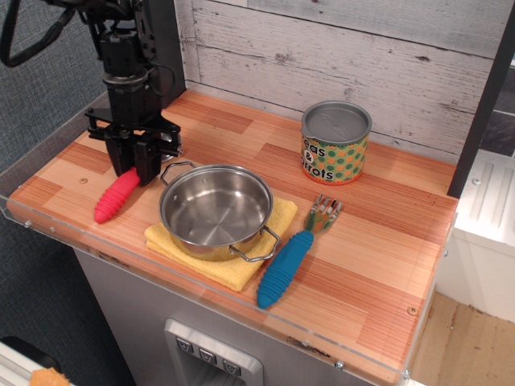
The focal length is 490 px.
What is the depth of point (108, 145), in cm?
47.8
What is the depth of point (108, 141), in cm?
47.5
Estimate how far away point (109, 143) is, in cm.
47.6
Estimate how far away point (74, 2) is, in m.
0.329
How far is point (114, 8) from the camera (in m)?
0.366
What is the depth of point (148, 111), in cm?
46.9
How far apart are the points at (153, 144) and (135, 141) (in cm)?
2.1
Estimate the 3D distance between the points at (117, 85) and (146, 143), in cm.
6.0
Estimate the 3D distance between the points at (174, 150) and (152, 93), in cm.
6.0
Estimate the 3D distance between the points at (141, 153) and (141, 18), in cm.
12.3
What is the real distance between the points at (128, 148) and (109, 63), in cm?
9.7
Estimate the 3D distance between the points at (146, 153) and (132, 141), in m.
0.024
